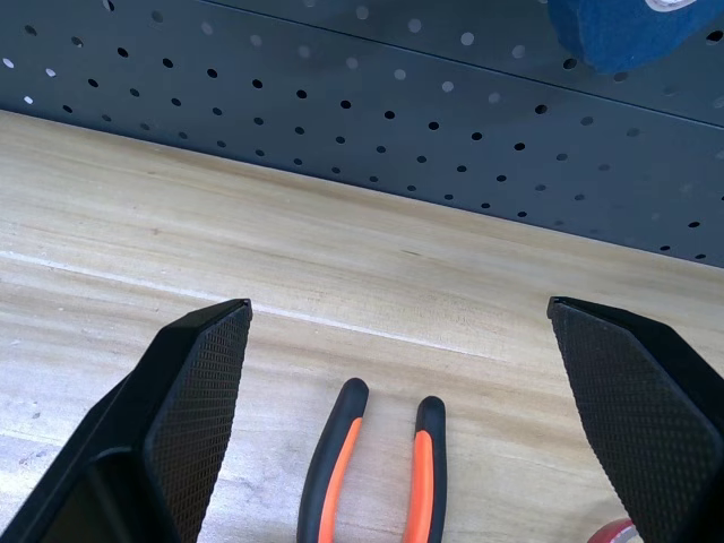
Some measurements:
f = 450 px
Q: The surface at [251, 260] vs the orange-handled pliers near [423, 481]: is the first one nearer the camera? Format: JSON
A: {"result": false}
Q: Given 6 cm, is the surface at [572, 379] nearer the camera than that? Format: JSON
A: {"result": false}
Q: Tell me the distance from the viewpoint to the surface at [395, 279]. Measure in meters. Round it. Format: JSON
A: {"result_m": 0.26}
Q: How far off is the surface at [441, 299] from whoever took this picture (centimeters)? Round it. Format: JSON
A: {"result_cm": 25}
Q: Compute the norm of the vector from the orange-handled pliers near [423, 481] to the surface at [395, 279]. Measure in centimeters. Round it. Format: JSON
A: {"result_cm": 11}
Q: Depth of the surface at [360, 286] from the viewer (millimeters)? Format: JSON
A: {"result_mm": 249}
